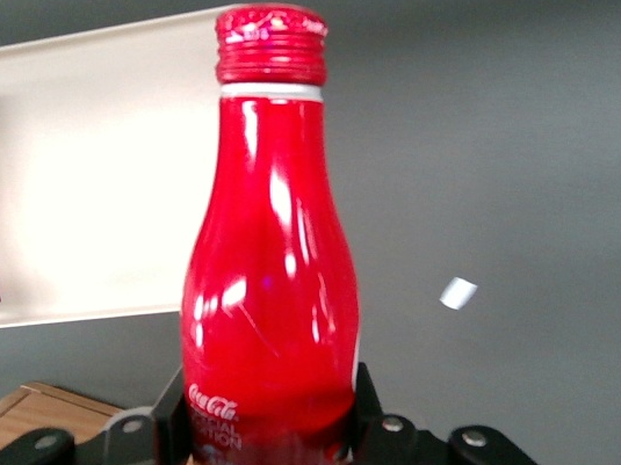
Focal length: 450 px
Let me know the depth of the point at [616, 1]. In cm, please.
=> 36.0cm
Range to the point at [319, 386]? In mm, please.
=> 109mm
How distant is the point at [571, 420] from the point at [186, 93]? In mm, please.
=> 470mm
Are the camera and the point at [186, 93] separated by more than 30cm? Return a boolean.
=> true
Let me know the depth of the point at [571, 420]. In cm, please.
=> 42.8cm
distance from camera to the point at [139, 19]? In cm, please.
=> 38.3cm
